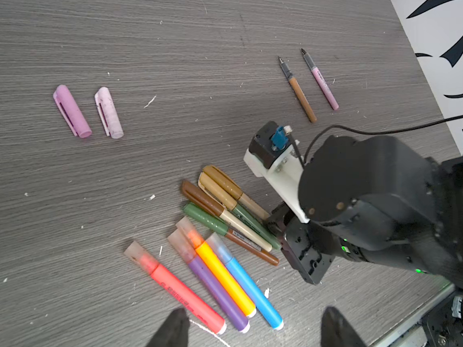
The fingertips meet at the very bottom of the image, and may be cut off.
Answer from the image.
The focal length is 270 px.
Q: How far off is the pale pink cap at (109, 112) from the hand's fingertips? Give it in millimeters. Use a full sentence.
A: The pale pink cap at (109, 112) is located 294 millimeters from the end effector's fingertips.
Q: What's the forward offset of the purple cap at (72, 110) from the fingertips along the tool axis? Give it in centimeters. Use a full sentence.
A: The remaining forward travel before the fingers are even with the purple cap at (72, 110) is 23.2 centimeters.
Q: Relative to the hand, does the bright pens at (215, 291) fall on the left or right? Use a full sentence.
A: For alignment with the bright pens at (215, 291), the direction of travel is left.
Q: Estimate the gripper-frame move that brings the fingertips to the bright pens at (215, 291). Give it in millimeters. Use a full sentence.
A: The hand-frame displacement from the fingertips to the bright pens at (215, 291) is 39 millimeters left, 159 millimeters down and 151 millimeters forward.
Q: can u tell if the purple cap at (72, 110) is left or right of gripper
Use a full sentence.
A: For alignment with the purple cap at (72, 110), the direction of travel is left.
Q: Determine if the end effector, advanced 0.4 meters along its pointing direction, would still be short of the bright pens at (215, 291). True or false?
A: false
